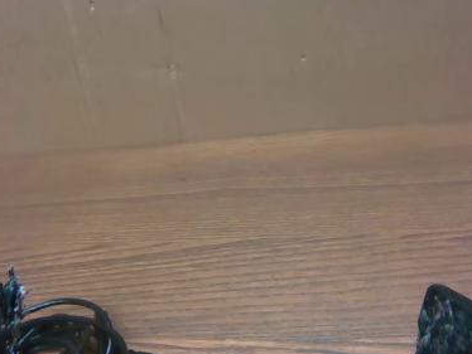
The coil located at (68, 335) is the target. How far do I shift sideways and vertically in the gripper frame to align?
119 millimeters to the left, then 187 millimeters down

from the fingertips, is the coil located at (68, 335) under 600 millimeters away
Yes

